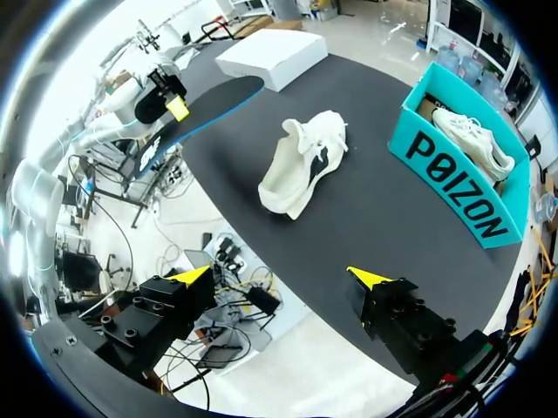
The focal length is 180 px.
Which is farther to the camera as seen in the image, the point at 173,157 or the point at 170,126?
the point at 173,157

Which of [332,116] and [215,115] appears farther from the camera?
[332,116]

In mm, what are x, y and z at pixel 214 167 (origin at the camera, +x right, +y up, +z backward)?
(-203, 116, -531)

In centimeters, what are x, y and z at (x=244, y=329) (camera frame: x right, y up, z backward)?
(-19.8, -68.1, -83.4)

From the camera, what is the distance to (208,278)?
93mm

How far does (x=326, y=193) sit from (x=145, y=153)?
0.38m

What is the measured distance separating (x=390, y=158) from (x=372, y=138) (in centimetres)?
7.1

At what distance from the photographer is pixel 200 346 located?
1135 mm

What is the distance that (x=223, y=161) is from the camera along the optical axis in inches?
20.67

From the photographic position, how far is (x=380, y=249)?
346mm

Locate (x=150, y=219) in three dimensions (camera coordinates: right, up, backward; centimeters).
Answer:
(-143.6, -14.8, -166.8)

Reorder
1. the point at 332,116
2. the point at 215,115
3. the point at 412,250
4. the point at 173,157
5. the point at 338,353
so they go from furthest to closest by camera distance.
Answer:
the point at 173,157 → the point at 338,353 → the point at 332,116 → the point at 412,250 → the point at 215,115

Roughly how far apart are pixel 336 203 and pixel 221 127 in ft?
1.48

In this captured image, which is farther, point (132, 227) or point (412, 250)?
point (132, 227)

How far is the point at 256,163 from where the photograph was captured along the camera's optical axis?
0.49 m

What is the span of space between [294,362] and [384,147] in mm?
1391

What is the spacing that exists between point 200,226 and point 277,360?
121.9cm

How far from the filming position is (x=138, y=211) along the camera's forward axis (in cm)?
167.9

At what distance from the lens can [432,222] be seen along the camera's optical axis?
317 millimetres

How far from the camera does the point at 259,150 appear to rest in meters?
0.49

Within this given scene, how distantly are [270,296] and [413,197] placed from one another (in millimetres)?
938

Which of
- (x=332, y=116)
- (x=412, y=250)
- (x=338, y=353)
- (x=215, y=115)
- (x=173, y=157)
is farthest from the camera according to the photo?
(x=173, y=157)

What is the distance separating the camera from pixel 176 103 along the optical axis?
0.726 ft
